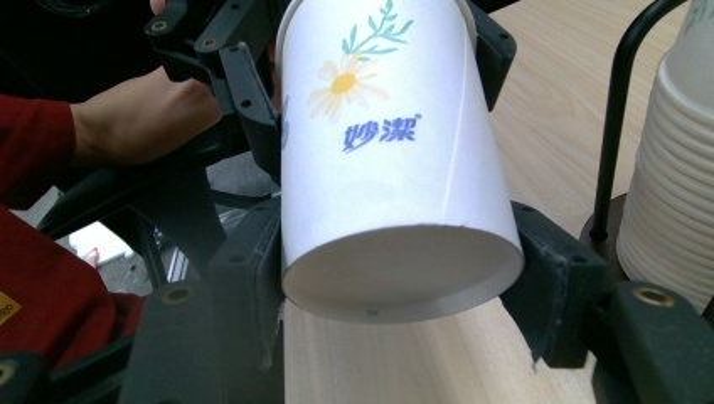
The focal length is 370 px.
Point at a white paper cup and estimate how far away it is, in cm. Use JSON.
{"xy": [403, 253], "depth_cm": 6.4}
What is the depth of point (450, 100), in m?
0.068
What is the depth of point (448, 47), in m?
0.075
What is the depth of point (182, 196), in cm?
45.7
